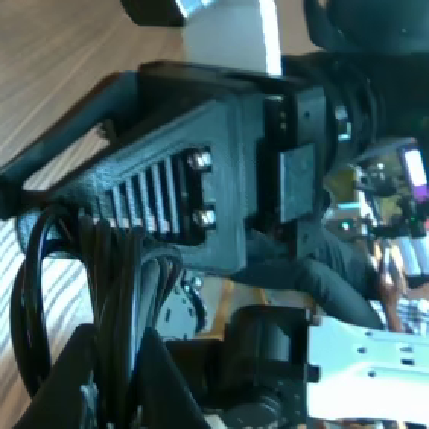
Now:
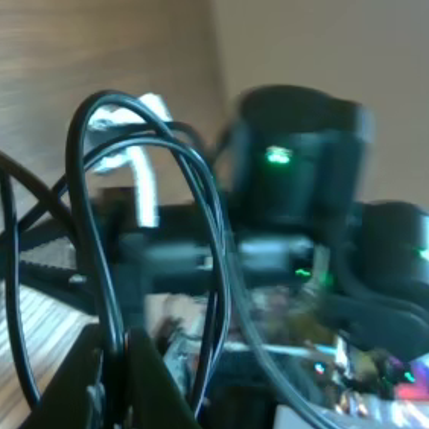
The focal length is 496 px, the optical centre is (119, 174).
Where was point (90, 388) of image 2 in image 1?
on the gripper
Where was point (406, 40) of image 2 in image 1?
out of view
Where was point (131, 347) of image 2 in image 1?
on the gripper
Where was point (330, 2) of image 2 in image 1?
out of view
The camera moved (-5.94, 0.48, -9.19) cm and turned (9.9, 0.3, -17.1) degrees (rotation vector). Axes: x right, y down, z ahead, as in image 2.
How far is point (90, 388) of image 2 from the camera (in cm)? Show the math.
In image 1: it moves with the camera, so can't triangulate
Depth ≈ 6.7 cm
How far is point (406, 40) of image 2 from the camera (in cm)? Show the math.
In image 1: out of view, so can't triangulate
Depth ≈ 74.3 cm
